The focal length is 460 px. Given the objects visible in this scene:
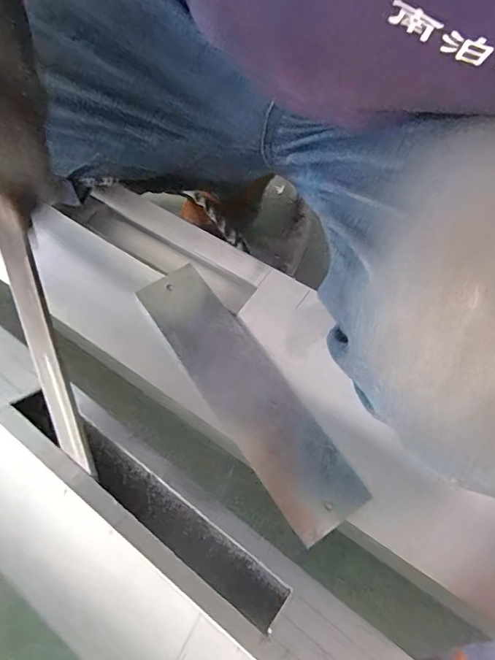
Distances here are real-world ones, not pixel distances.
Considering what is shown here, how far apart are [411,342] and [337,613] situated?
141mm

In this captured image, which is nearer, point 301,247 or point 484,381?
point 484,381

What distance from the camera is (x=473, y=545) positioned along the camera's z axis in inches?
14.89

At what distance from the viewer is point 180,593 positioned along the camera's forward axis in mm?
207

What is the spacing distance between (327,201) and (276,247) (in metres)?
0.399

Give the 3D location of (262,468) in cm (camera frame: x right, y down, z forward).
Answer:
(1.1, 10.2, 33.9)

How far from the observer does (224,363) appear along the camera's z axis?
0.370 metres

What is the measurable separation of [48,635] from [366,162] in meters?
0.536

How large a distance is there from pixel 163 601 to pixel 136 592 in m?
0.021

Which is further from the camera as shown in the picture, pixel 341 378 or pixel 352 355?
pixel 341 378

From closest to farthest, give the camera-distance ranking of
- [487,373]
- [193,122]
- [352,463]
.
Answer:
[487,373] < [352,463] < [193,122]

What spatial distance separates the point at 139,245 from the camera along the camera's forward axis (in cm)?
41.6

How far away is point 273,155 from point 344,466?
0.264m

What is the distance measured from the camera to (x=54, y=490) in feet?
0.781

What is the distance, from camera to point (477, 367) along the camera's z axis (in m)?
0.156

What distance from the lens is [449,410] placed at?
6.45 inches

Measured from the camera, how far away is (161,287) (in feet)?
1.345

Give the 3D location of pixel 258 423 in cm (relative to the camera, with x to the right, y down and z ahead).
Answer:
(0.9, 7.1, 35.2)

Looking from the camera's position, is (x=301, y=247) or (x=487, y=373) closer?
(x=487, y=373)

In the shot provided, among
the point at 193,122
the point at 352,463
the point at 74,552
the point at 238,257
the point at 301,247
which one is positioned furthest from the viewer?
the point at 301,247

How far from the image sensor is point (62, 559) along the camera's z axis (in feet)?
0.890

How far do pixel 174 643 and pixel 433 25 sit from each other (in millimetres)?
298

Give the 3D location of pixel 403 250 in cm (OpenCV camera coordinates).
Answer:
(6.4, -3.2, 18.8)
